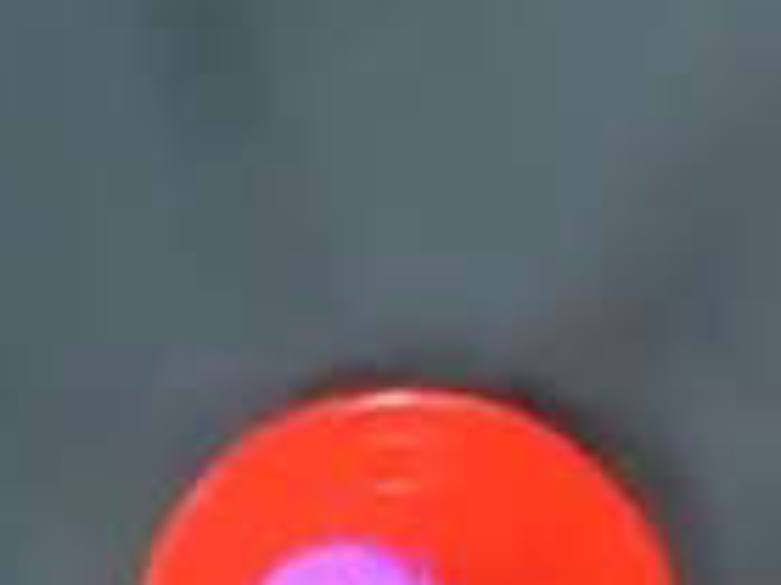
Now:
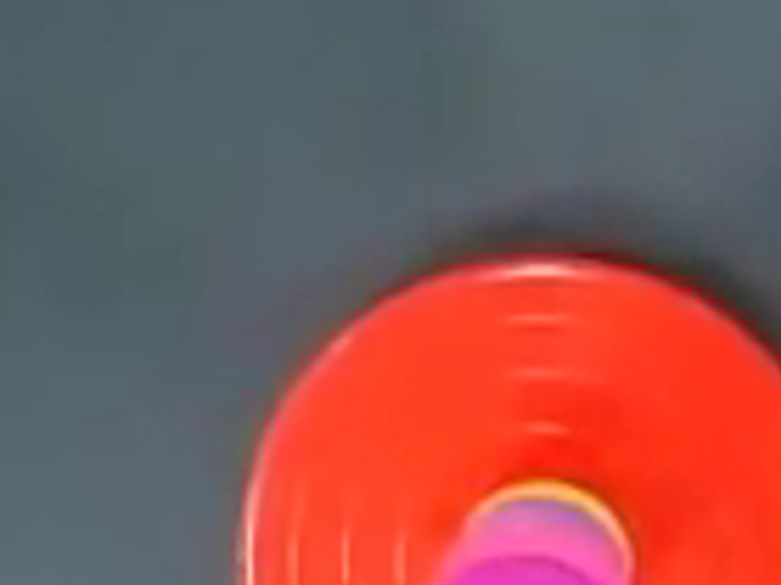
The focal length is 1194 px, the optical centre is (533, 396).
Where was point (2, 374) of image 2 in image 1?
out of view
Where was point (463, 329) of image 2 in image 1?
[324, 455]
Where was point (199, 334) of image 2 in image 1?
[89, 476]
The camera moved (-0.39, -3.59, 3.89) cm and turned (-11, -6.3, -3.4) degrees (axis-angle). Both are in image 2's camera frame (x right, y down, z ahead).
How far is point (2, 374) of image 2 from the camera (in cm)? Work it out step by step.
Same point in image 1: out of view, so can't triangulate
Estimated depth ≈ 35.1 cm
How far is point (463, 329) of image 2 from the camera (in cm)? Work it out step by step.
Same point in image 1: (324, 455)
Lens distortion: small
Without the rotation = (324, 455) rotated by (11, 6.3, 3.4) degrees = (460, 217)
Shift in y = 217 - 329 = -112 px
Pixels from centre = 217 - 396 = -179 px
Depth = (focal length · move down - pixels from centre · move ahead) / shift = (1194 · (-3.59) - (-179) · 3.89) / (-112) = (-4286.46 - (-696.31)) / (-112) = -3590.15 / (-112) = 32.1 cm
